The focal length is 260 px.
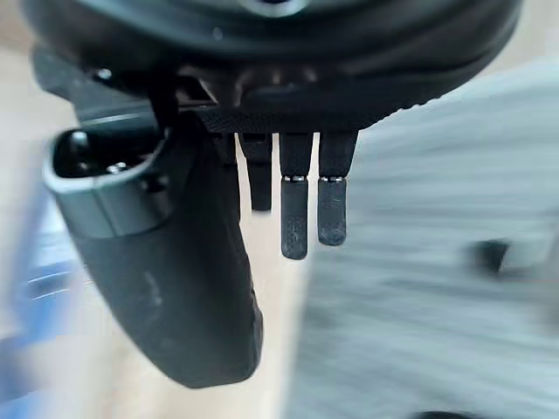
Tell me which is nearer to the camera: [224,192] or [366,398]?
[224,192]

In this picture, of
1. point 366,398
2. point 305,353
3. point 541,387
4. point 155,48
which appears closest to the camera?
point 155,48

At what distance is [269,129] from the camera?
0.084 meters

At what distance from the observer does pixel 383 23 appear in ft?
0.134

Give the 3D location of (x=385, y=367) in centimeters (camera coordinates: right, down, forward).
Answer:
(21.3, 32.8, 55.0)

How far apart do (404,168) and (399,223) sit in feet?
0.414

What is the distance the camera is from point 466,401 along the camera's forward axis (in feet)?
1.521

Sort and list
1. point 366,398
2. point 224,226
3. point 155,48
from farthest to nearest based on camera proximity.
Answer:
1. point 366,398
2. point 224,226
3. point 155,48

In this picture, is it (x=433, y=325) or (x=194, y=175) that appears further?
(x=433, y=325)

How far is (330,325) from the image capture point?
63.4 centimetres

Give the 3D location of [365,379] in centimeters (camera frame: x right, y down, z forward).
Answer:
(17.7, 36.3, 56.7)

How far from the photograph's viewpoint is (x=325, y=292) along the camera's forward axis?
65.6 centimetres

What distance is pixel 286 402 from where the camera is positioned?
0.653m

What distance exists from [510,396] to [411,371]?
157mm

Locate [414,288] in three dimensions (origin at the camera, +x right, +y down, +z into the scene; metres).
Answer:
(0.271, 0.160, 0.545)

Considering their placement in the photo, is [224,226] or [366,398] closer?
[224,226]

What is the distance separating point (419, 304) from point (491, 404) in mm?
190

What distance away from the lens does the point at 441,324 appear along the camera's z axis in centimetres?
50.8

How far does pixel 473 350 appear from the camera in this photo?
1.546ft

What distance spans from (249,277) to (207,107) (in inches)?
1.88

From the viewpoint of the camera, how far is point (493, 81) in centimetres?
52.3

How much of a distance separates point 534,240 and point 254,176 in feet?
1.808

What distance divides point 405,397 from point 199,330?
62.6cm
